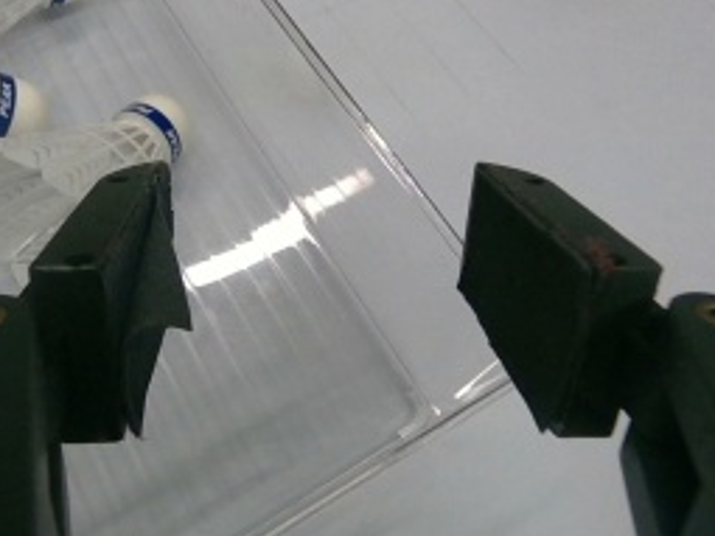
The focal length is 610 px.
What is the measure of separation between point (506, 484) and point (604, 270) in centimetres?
14.5

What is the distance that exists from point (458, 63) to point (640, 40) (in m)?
0.10

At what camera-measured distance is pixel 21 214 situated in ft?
0.64

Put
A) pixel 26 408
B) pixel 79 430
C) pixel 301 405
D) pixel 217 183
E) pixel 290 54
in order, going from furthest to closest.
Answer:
pixel 290 54 > pixel 217 183 > pixel 301 405 > pixel 79 430 > pixel 26 408

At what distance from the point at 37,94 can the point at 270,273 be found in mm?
106

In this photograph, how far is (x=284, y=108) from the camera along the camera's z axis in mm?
251

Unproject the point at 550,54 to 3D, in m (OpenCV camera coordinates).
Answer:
(0.089, -0.100, 0.292)

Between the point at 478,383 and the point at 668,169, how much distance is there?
0.444 ft

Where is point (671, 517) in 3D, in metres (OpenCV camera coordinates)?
(0.034, 0.028, 0.072)

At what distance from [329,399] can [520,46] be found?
19.0 centimetres

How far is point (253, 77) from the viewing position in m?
0.26

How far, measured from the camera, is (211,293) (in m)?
0.21

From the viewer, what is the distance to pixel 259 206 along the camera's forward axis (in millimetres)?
230

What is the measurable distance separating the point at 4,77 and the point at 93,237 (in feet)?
0.52

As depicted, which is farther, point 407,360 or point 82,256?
point 407,360

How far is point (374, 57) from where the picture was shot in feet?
0.89

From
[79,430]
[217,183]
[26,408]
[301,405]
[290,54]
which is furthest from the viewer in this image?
[290,54]

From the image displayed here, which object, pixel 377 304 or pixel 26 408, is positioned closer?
pixel 26 408

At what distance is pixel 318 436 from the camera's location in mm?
201

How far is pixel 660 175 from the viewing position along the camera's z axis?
10.75 inches

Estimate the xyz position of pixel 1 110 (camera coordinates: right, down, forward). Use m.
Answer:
(-0.122, -0.054, 0.194)

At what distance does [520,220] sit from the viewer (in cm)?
9.8

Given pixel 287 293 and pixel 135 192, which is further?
pixel 287 293
